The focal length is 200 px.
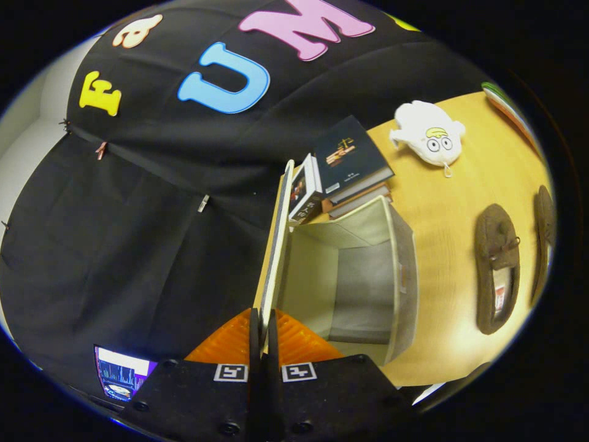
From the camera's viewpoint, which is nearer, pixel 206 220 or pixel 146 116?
pixel 146 116

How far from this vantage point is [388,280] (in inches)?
13.99

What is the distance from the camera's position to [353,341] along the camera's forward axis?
12.95 inches

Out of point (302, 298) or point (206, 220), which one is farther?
point (206, 220)

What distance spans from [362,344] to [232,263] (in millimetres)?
825

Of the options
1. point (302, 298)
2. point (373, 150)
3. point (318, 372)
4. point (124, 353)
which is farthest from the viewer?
point (124, 353)

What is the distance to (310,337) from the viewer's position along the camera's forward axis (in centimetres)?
9.7

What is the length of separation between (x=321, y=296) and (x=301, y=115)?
0.68m

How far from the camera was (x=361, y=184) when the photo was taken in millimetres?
398

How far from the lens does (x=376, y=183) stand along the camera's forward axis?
390 millimetres

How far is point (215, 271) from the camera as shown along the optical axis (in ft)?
3.00

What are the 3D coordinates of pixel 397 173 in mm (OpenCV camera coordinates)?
(277, -144, 471)

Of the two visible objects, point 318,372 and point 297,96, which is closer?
point 318,372

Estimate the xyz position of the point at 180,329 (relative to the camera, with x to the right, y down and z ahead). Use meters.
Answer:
(-0.512, 0.584, 0.698)

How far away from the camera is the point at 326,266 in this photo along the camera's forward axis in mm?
426

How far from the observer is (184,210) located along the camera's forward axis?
910 millimetres

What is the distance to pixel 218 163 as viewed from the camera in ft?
2.84

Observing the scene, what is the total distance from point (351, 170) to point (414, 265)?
0.852 ft

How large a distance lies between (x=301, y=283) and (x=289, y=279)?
0.111ft

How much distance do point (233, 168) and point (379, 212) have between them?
0.77 metres

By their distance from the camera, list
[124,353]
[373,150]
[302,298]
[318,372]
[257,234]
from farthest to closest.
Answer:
[257,234]
[124,353]
[373,150]
[302,298]
[318,372]

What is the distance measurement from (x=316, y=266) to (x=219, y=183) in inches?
30.76

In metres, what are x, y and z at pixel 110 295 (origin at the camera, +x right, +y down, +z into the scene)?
(-0.796, 0.376, 0.541)
